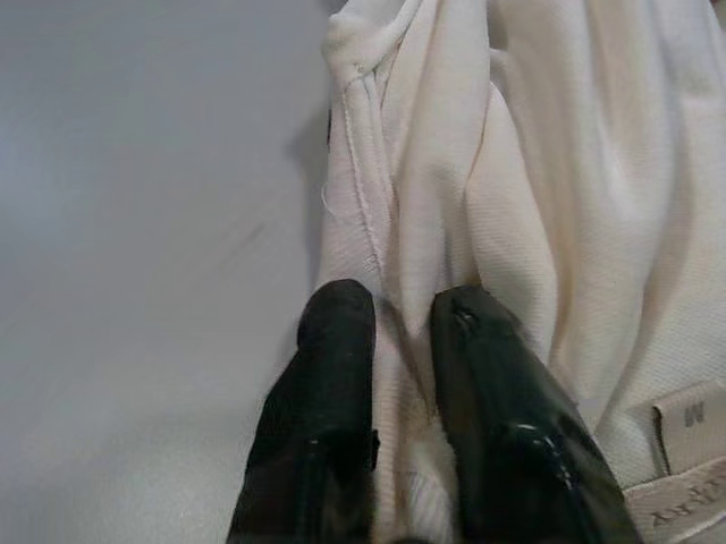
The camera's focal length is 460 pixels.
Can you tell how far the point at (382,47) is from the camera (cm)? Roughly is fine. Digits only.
11
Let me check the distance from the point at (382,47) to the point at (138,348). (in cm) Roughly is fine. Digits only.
10
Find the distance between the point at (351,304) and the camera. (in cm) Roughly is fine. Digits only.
8
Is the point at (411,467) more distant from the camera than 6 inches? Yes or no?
No.
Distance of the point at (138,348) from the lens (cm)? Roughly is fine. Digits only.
12
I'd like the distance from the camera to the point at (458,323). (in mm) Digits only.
78
